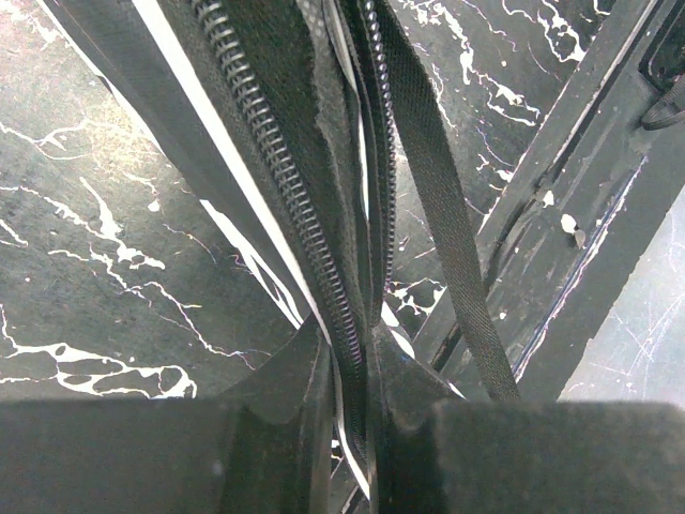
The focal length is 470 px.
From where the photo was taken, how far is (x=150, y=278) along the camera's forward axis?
27.3cm

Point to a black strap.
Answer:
(446, 237)

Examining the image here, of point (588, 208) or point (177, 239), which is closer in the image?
point (177, 239)

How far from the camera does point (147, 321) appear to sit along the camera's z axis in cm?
27.7

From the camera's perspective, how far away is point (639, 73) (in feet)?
1.176

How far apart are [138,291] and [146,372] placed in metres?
0.050

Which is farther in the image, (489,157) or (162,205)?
(489,157)

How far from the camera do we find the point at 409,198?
315 millimetres

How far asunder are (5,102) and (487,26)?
0.287 metres

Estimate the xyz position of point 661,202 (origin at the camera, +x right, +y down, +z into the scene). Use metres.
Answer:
(0.276, -0.047, 0.390)

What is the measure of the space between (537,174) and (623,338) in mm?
180

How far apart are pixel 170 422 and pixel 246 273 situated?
0.262 metres

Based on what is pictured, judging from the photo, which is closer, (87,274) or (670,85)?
(87,274)

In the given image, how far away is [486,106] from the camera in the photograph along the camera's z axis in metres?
0.321

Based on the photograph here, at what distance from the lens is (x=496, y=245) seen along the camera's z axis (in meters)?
0.352

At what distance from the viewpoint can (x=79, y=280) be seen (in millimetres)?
261

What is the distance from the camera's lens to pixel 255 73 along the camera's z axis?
7.4cm

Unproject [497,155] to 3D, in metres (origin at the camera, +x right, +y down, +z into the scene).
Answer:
(0.111, -0.073, 0.331)
